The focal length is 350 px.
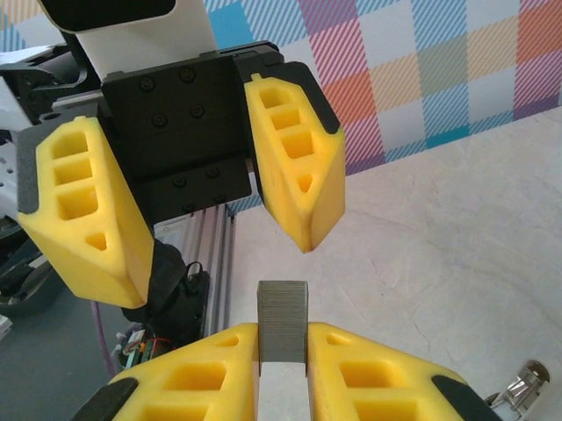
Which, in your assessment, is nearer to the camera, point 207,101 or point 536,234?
point 207,101

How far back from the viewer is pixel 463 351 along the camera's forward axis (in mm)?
345

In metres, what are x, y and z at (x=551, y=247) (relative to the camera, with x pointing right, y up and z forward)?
(0.323, -0.042, 0.401)

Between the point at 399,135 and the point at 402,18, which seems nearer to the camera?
the point at 402,18

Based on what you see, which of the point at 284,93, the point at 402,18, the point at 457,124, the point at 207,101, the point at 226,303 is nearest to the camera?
the point at 284,93

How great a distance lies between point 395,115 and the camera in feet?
2.202

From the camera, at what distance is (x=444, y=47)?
1.989ft

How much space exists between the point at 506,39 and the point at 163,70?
27.60 inches

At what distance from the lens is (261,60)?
133mm

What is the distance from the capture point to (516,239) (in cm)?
42.7

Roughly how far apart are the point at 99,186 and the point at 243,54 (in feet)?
0.258

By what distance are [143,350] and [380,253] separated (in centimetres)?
35.1

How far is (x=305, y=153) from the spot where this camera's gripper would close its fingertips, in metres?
0.059

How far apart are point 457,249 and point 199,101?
0.413 metres

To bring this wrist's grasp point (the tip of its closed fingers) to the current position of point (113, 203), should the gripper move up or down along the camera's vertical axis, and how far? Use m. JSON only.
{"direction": "up", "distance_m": 0.038}

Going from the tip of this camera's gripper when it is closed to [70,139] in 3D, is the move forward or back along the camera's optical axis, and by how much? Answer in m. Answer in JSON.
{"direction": "forward", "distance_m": 0.018}

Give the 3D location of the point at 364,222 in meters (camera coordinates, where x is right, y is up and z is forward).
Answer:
(0.139, -0.017, 0.547)

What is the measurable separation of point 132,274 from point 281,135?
60 mm

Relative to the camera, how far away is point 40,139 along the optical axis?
110mm

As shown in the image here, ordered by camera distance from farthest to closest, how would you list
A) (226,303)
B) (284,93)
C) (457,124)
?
(457,124)
(226,303)
(284,93)

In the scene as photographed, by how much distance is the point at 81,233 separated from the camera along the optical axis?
0.298 ft

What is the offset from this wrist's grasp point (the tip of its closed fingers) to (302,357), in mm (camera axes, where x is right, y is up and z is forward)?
(6, -5, 1)

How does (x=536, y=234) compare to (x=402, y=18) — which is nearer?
(x=536, y=234)

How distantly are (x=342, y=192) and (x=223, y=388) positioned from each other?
2.96 inches

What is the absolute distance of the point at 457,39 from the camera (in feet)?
1.967

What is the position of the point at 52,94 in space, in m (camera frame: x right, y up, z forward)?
(-0.142, 0.074, 0.216)

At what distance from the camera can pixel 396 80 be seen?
633mm
